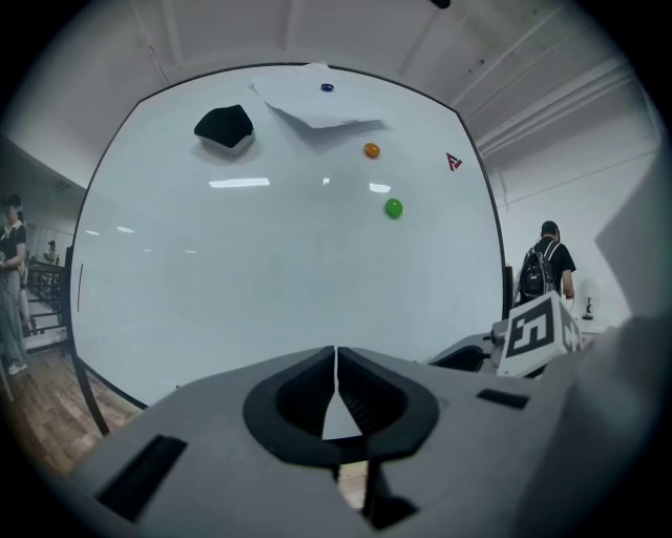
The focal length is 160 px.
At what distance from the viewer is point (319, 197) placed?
0.735 feet

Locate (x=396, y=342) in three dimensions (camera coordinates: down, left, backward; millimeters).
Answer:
(113, -93, -226)

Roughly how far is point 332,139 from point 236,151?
0.17 meters

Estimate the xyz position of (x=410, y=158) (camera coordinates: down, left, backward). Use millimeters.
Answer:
(-225, -149, -265)

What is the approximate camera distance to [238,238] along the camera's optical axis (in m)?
0.20

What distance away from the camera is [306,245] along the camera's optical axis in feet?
0.70

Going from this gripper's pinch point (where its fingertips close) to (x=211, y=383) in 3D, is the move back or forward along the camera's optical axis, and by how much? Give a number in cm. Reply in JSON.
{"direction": "back", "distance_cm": 6.1}

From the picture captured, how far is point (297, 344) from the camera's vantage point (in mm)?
201

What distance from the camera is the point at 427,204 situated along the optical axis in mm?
260

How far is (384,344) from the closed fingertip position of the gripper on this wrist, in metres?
0.14

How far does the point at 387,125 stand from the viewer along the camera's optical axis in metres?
0.27

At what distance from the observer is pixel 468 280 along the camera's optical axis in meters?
0.26

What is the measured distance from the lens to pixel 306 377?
0.07m

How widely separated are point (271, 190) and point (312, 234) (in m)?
0.09

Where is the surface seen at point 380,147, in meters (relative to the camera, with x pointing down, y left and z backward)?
(-0.234, -0.085, -0.255)

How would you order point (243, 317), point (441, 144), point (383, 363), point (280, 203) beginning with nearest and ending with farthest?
1. point (383, 363)
2. point (243, 317)
3. point (280, 203)
4. point (441, 144)

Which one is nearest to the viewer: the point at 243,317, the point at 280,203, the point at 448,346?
the point at 243,317

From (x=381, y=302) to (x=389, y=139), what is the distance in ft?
1.05

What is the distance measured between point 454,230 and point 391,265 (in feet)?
0.55

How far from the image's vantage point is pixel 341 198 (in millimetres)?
230

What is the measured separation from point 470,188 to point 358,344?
43.6cm

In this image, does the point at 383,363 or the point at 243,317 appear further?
the point at 243,317

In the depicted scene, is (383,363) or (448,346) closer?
(383,363)

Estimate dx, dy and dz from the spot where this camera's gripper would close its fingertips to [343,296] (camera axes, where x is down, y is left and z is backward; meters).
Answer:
(-0.015, -0.002, -0.108)

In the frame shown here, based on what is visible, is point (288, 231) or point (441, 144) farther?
point (441, 144)

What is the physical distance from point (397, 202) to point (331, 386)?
0.844ft

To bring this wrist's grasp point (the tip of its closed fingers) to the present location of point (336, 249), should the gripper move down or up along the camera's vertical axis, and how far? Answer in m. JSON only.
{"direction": "up", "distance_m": 0.081}
